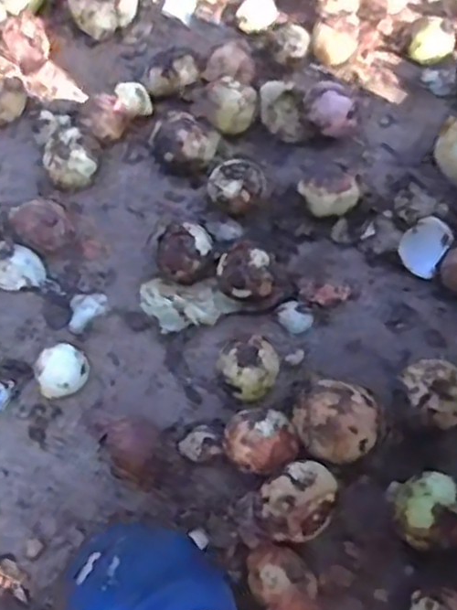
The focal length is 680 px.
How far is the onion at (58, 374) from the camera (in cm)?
62.6
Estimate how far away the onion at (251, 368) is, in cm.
60.9
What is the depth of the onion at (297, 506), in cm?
54.5
